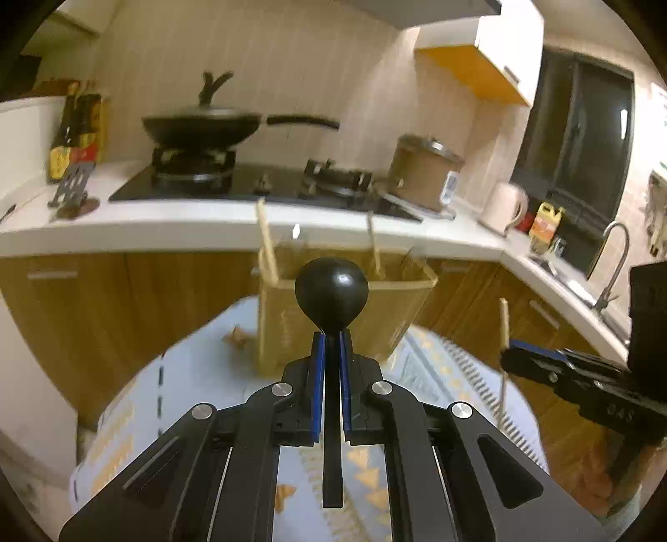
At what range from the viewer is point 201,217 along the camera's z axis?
0.34 m

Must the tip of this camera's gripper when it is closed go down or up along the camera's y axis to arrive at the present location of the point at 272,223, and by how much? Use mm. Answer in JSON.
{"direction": "up", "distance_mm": 117}

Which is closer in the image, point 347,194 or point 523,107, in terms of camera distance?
point 347,194

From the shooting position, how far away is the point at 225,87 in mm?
638

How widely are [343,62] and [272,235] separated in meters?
0.83

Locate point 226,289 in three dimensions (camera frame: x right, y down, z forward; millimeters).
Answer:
(-192, 25, 434)

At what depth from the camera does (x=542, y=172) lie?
1.06 meters

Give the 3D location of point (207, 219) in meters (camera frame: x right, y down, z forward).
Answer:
(-0.185, -0.083, 0.339)

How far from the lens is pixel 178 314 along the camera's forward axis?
41.8 cm

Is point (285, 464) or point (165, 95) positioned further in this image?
point (165, 95)

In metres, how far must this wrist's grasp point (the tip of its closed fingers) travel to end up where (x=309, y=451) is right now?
0.17

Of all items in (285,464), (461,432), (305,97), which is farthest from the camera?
(305,97)

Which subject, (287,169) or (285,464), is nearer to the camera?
(285,464)

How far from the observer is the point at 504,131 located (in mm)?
972

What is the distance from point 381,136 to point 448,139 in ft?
1.40

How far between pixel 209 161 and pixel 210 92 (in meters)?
0.18

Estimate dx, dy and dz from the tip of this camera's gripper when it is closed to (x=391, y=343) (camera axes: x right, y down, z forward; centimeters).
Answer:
(7.5, 5.2, 18.5)

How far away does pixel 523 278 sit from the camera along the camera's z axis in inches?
27.14

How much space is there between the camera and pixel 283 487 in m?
0.18

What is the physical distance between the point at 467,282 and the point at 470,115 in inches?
39.29

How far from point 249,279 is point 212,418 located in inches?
15.59

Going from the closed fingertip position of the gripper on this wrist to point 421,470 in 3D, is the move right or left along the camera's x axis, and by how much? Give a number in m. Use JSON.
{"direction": "right", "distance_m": 0.021}

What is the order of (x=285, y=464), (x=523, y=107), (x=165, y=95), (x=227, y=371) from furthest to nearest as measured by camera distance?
(x=523, y=107) > (x=165, y=95) > (x=227, y=371) > (x=285, y=464)

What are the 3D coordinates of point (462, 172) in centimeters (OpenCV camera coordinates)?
(72.7, -58.2, 122.3)

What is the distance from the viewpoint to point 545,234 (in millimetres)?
1009

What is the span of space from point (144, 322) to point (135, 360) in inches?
4.99

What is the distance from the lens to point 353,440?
64 millimetres
